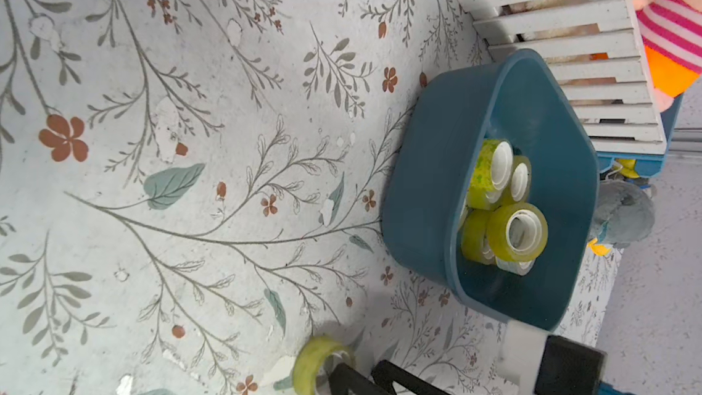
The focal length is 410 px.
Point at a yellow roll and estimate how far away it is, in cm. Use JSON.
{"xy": [474, 242], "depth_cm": 38.0}
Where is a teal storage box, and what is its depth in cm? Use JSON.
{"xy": [491, 101], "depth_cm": 25.1}
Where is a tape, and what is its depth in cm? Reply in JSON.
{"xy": [322, 353], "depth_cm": 27.5}
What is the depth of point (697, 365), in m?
0.70
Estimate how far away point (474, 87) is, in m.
0.27
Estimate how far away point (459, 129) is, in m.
0.26
